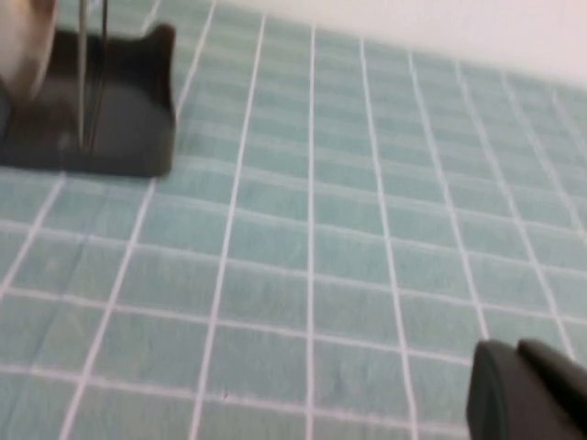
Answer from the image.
As for the rack at (127, 101) and the lid at (23, 45), the farther away is the rack.
Of the surface at (160, 140) and the surface at (500, 422), the more remote from the camera is the surface at (160, 140).
As for the surface at (258, 316) and the surface at (538, 215), the farther away is the surface at (538, 215).
